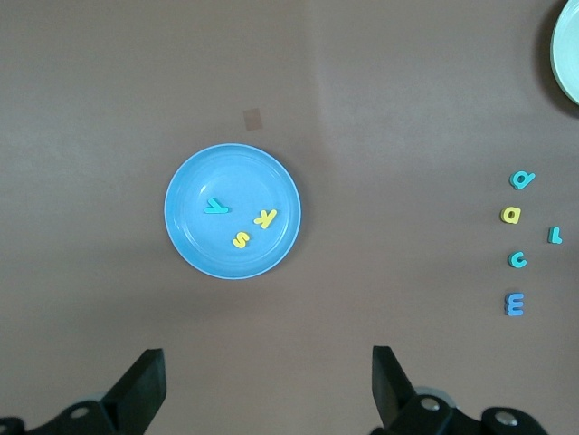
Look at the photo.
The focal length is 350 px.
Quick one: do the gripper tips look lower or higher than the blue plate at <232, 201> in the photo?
The gripper tips are lower in the photo.

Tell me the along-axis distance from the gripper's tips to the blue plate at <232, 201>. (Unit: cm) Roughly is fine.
37 centimetres in the pointing direction.

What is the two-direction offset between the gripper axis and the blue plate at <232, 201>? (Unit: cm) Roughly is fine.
Move the gripper 8 centimetres to the left and 6 centimetres up.

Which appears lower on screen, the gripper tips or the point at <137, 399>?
The point at <137, 399> is lower in the camera image.

